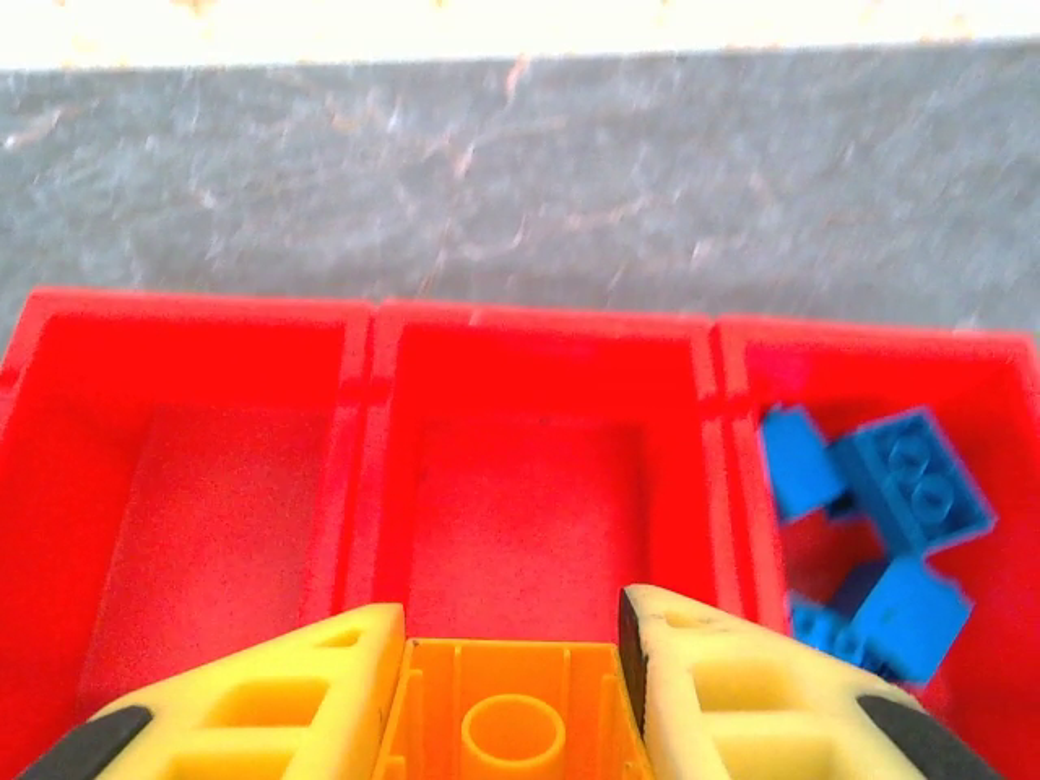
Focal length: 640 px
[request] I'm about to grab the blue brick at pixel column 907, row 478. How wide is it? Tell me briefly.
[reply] The width across the blue brick at pixel column 907, row 478 works out to 0.039 metres.
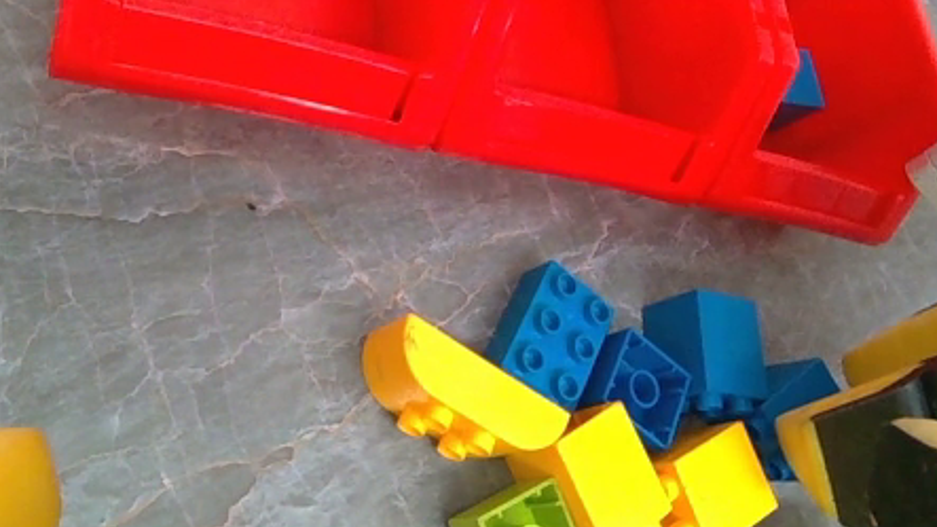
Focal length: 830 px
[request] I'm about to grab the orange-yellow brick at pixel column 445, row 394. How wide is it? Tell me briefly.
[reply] The width across the orange-yellow brick at pixel column 445, row 394 works out to 0.028 metres.
